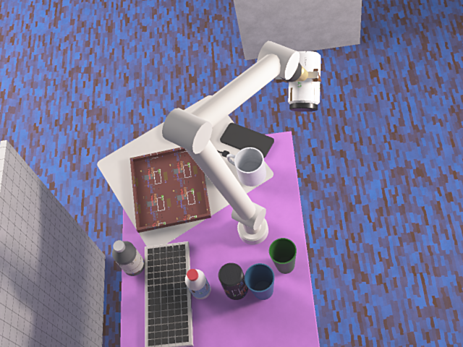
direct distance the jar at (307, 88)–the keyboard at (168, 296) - 0.68 m
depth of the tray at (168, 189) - 1.96 m
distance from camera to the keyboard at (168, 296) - 1.79 m
